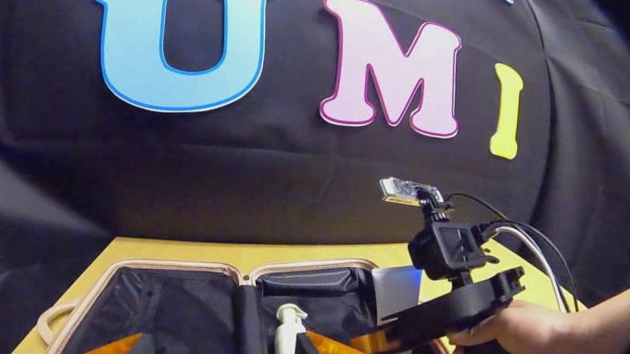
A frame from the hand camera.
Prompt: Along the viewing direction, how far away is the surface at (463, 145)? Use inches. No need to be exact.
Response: The distance from the camera to the surface at (463, 145) is 26 in.

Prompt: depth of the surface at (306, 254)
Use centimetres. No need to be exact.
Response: Measured from the camera, the surface at (306, 254) is 65 cm away.

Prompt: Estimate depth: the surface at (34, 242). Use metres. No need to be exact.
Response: The z-distance from the camera to the surface at (34, 242) is 0.42 m.

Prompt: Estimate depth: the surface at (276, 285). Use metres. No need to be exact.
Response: From the viewpoint of this photo, the surface at (276, 285) is 0.46 m away.

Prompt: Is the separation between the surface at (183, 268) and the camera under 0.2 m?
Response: no

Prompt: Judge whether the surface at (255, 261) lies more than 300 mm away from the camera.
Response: yes

